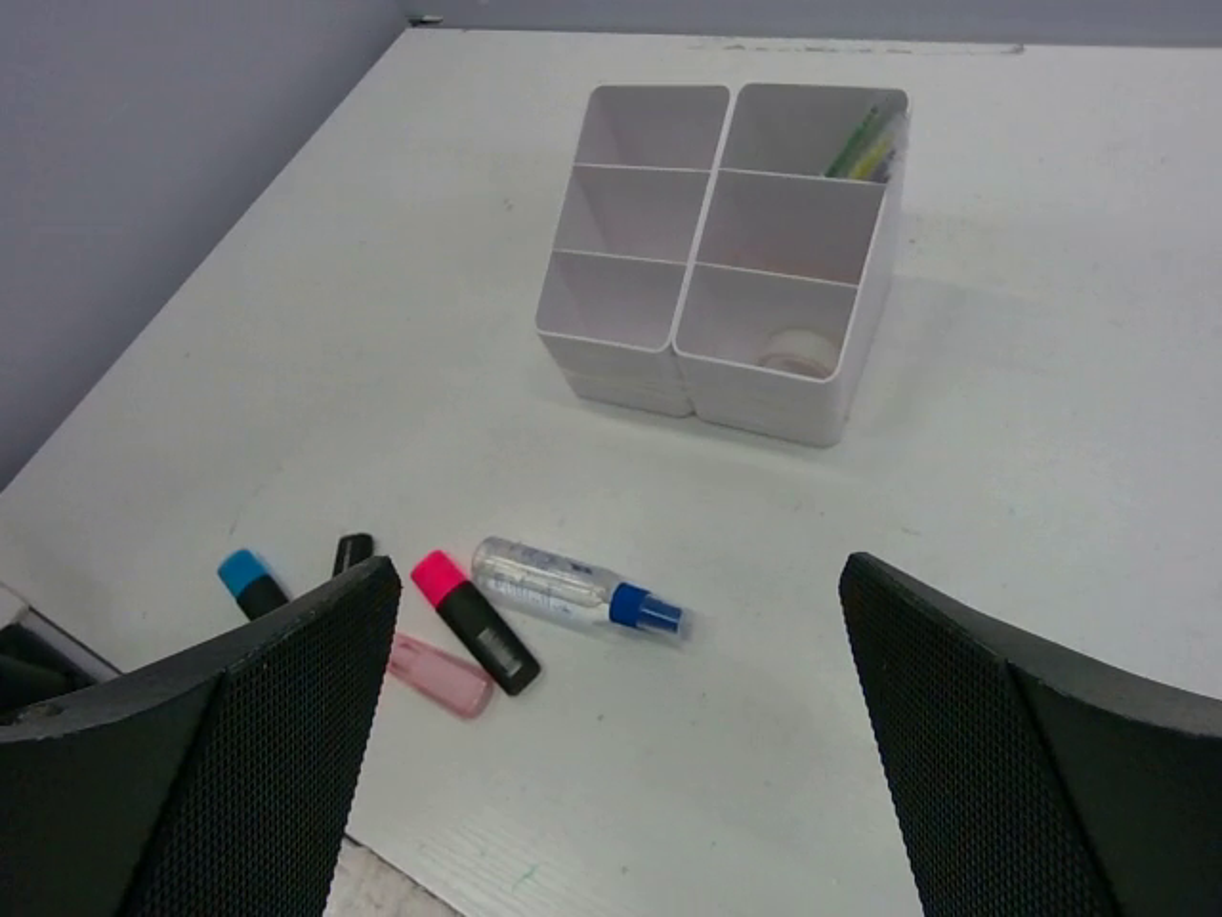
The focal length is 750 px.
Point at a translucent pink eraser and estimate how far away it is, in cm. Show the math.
Pixel: (461, 686)
Edges: (427, 696), (449, 653)
Size in pixels = sqrt((449 - 427)**2 + (696 - 653)**2) = 48 px
Real size ~ 2.6 cm
Distance from the camera = focal length * real size / size in pixels = 750 * 2.6 / 48 = 40.6 cm
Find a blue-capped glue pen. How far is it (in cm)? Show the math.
Pixel: (562, 591)
Edges: (471, 563), (686, 627)
Size in pixels = sqrt((686 - 471)**2 + (627 - 563)**2) = 224 px
Real size ~ 13.0 cm
Distance from the camera = focal length * real size / size in pixels = 750 * 13.0 / 224 = 43.5 cm
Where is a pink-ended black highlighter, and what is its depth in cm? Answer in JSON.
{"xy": [451, 593], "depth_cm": 44.6}
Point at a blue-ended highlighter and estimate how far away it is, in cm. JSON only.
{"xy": [243, 574], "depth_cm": 49.7}
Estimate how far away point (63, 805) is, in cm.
6.3
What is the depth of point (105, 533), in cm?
57.8
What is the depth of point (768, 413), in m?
0.433
